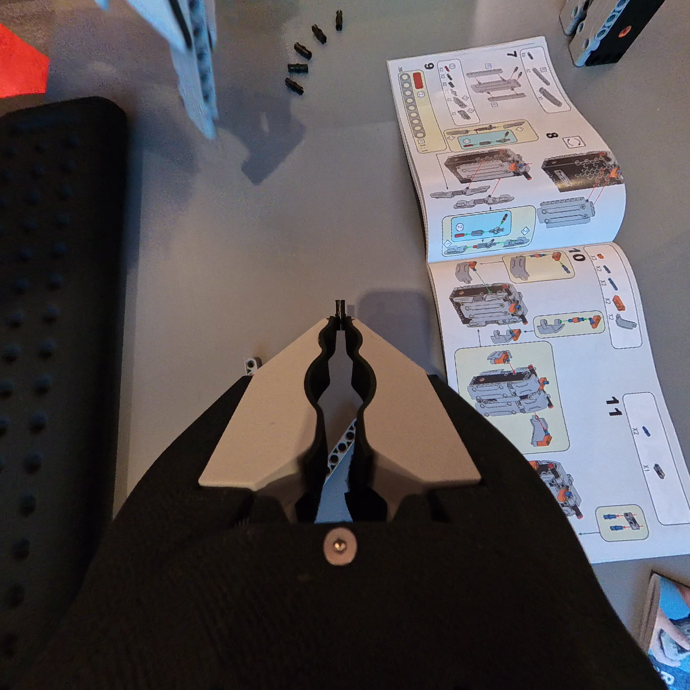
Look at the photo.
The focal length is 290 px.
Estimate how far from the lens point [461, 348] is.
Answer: 180 millimeters
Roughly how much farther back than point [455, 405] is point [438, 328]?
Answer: 107 millimeters
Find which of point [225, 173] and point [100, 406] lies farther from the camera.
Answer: point [225, 173]
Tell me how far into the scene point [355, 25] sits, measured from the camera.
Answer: 245 millimeters
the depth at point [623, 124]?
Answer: 213 millimeters
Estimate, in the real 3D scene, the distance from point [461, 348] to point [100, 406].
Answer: 226 millimeters
